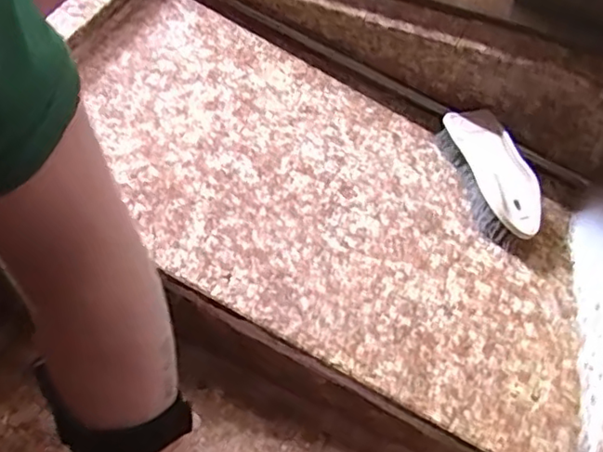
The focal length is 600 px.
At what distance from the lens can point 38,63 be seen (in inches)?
9.65

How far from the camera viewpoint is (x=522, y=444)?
469mm

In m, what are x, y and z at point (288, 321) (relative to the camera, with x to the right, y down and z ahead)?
(-0.011, 0.077, 0.483)

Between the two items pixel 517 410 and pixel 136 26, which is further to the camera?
pixel 136 26

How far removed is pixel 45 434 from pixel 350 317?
0.31 m

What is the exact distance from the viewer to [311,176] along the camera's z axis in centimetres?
55.5

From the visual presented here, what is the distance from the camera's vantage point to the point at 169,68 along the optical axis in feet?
1.94

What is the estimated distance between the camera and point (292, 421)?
0.56 metres

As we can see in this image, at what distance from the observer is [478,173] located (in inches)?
21.87

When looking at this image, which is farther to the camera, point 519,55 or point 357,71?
point 357,71

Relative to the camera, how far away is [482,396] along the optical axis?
483 mm

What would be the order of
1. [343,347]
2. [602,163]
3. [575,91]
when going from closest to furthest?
[343,347] < [575,91] < [602,163]

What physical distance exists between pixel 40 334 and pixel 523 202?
414mm

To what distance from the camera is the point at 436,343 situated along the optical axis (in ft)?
1.64

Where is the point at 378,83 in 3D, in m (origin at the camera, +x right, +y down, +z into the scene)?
(0.081, -0.151, 0.630)

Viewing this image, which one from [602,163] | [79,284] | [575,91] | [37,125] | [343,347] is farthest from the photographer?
[602,163]

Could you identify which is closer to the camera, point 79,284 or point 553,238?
point 79,284

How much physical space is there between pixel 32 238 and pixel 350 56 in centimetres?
44.8

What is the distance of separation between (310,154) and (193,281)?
0.17 metres

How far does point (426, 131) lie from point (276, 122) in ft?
0.50

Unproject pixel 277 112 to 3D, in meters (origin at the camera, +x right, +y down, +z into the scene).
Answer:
(-0.024, -0.111, 0.587)

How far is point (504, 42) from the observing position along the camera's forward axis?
0.55m

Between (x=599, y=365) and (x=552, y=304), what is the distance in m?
0.06
